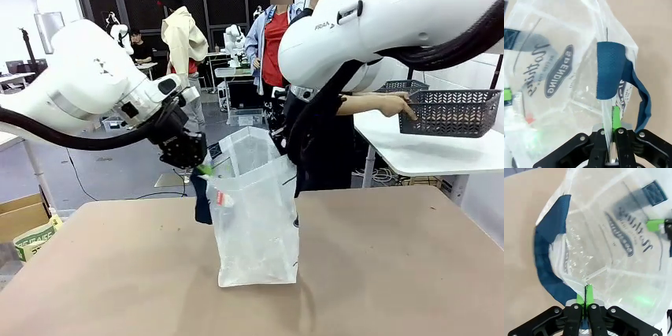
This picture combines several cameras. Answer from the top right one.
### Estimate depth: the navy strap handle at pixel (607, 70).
4.1 inches

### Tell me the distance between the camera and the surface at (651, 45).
12.8 inches

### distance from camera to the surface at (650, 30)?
12.6 inches

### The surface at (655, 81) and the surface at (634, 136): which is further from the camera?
the surface at (655, 81)

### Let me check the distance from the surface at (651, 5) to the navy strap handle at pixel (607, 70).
13.9 inches

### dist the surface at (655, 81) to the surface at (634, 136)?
11.1 inches

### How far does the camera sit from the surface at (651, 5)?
12.1 inches

